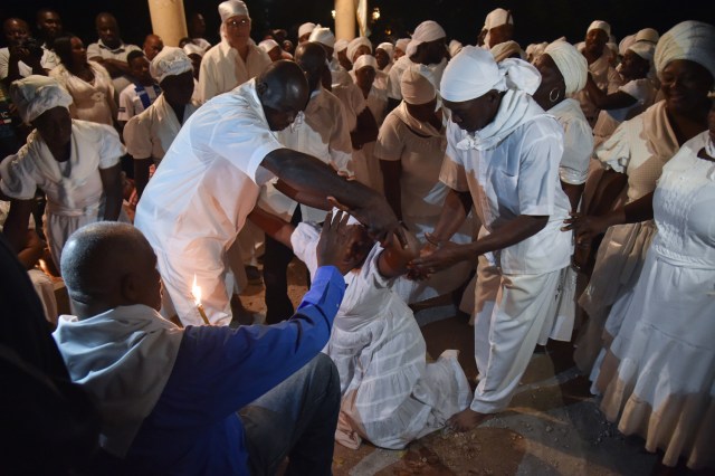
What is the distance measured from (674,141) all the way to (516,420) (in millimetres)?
1924

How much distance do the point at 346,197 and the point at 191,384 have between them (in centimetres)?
92

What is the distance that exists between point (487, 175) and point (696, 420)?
1.71m

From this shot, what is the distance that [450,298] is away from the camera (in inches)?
185

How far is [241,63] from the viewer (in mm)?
5344

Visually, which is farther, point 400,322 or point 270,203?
point 270,203

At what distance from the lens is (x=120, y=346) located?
54.8 inches

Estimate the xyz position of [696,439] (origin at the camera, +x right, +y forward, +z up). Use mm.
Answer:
(1798, 2600, -1070)

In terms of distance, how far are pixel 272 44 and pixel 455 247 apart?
5.56 meters

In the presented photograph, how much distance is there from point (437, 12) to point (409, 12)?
129 centimetres

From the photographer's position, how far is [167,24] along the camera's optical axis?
310 inches

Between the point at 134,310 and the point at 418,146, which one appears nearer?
the point at 134,310

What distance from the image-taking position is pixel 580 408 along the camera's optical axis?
3.24 m

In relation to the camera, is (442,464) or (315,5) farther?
(315,5)

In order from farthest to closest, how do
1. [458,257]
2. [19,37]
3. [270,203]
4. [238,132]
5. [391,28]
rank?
[391,28], [19,37], [270,203], [458,257], [238,132]

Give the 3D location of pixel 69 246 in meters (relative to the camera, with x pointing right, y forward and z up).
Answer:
(-0.88, 1.51, -0.03)

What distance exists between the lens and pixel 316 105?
180 inches

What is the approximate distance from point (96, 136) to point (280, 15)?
19.6 m

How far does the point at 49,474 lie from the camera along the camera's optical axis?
0.98 m

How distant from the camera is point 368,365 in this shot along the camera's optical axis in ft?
9.74

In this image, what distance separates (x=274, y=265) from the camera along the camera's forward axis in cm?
394

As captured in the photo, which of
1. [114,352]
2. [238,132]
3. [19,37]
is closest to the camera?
[114,352]

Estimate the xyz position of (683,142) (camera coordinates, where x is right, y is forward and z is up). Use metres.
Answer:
(1.87, 2.82, 0.55)
